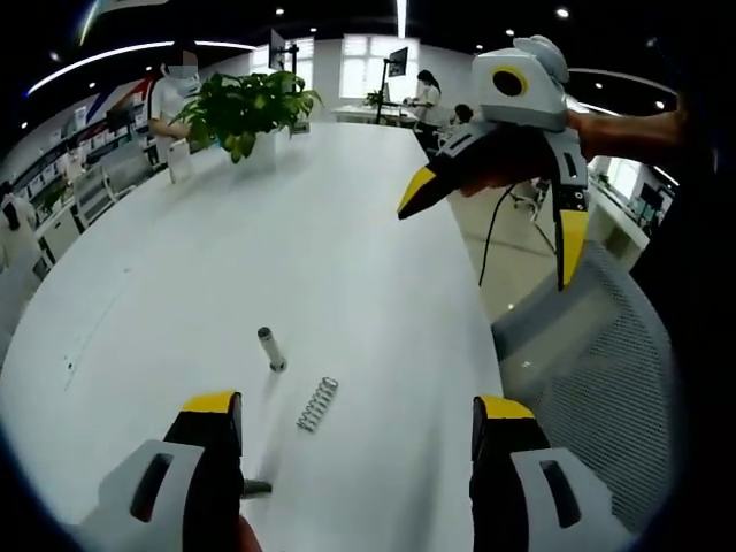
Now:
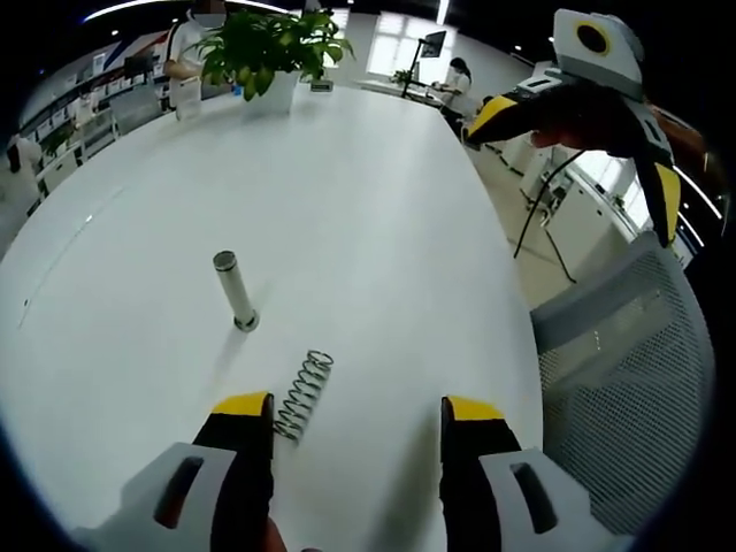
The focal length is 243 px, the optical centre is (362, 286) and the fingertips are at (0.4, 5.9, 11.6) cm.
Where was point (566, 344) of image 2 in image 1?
[524, 346]
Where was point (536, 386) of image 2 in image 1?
[497, 389]
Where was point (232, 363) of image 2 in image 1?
[272, 398]
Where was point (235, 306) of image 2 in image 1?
[270, 355]
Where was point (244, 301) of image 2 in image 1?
[277, 352]
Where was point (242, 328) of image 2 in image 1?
[276, 370]
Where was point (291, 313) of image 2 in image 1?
[307, 356]
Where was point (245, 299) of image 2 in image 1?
[277, 351]
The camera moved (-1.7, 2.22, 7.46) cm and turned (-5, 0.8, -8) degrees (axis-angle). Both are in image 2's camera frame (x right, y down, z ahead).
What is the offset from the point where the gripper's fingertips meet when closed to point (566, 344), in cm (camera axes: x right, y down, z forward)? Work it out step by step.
In image 1: (524, 346)
Lens distortion: too large to triangulate
Depth ~ 16.8 cm
Right of the camera ~ 19.6 cm
Down from the camera ~ 5.5 cm
From the fingertips = (right, down, depth) - fingertips = (19.6, 5.5, 16.8) - (0.4, 5.9, 11.6) = (19.2, -0.4, 5.2) cm
If I closed now, would that point be between the fingertips? no
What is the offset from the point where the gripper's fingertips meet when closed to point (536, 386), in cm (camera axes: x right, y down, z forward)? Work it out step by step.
In image 1: (497, 389)
Lens distortion: too large to triangulate
Depth ~ 14.6 cm
Right of the camera ~ 14.0 cm
Down from the camera ~ 8.0 cm
From the fingertips = (right, down, depth) - fingertips = (14.0, 8.0, 14.6) - (0.4, 5.9, 11.6) = (13.6, 2.1, 3.0) cm
If I closed now, would that point be between the fingertips? no
